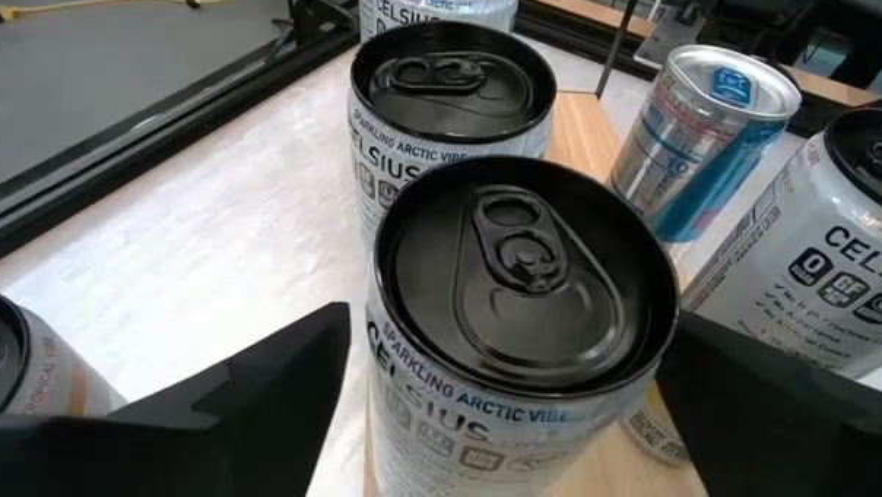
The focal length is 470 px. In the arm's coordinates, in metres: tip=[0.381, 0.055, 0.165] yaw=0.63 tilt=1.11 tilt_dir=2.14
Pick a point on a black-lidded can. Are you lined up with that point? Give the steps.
Black-lidded can: pixel (522, 310)
Where the gripper would land if lowered vertically: (493, 320)
Error right in the image ≈ -0.001 m
Error up in the image ≈ -0.015 m (as if seen from straight overhead; perspective puts the point's pixel above the landing spot)
Image right, in the arm's axes = (cos(yaw), sin(yaw)) = (cos(0.63), sin(0.63)) = (0.808, 0.589)
Image up, in the arm's axes = (-sin(yaw), cos(yaw)) = (-0.589, 0.808)
Move = error right · image right + error up · image up = -0.001 · (0.808, 0.589) + (-0.015) · (-0.589, 0.808) = (0.008, -0.013) m
New position = tip + move = (0.381, 0.055) + (0.008, -0.013) = (0.389, 0.042) m
Length of the move = √(0.008² + (-0.013)²) = 0.015 m
Lined up (within 0.02 m)? 0.015 < 0.02, so yes
